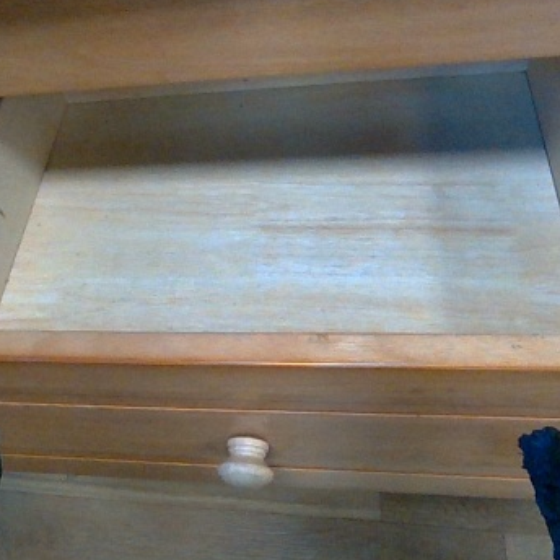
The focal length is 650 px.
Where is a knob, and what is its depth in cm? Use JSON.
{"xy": [246, 461], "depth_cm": 28.3}
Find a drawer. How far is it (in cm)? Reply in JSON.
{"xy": [297, 363], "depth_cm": 23.0}
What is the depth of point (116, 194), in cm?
43.9
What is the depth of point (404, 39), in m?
0.28
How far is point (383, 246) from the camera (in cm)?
38.0
